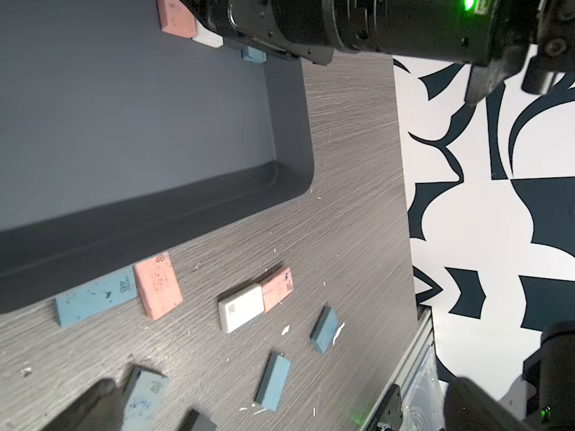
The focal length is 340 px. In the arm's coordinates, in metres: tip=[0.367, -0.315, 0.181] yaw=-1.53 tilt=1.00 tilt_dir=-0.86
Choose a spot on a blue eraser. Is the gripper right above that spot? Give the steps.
Blue eraser: at (111, 290)
Where the gripper would land: (69, 318)
Offset right in the image ≈ 0.023 m
Offset up in the image ≈ 0.012 m
Image right, in the arm's axes = (cos(yaw), sin(yaw)) = (cos(-1.53), sin(-1.53)) = (0.041, -0.999)
Image up, in the arm's axes = (-sin(yaw), cos(yaw)) = (0.999, 0.041)
Move = offset right × image right + offset up × image up = 0.023 × (0.041, -0.999) + 0.012 × (0.999, 0.041) = (0.013, -0.022) m
Goal = tip + move = (0.367, -0.315) + (0.013, -0.022) = (0.380, -0.337) m
Length of the move = √(0.013² + (-0.022)²) = 0.026 m
Lined up (within 0.02 m)? 0.026 ≥ 0.02, so no
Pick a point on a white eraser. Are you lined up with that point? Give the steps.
White eraser: at (242, 306)
Where the gripper would land: (69, 318)
Offset right in the image ≈ 0.139 m
Offset up in the image ≈ -0.015 m (measured in the arm's xy plane; from this camera angle, the point appears above the landing spot)
Image right, in the arm's axes = (cos(yaw), sin(yaw)) = (cos(-1.53), sin(-1.53)) = (0.041, -0.999)
Image up, in the arm's axes = (-sin(yaw), cos(yaw)) = (0.999, 0.041)
Move = offset right × image right + offset up × image up = 0.139 × (0.041, -0.999) + (-0.015) × (0.999, 0.041) = (-0.009, -0.139) m
Goal = tip + move = (0.367, -0.315) + (-0.009, -0.139) = (0.358, -0.454) m
Length of the move = √((-0.009)² + (-0.139)²) = 0.139 m
Lined up (within 0.02 m)? 0.139 ≥ 0.02, so no
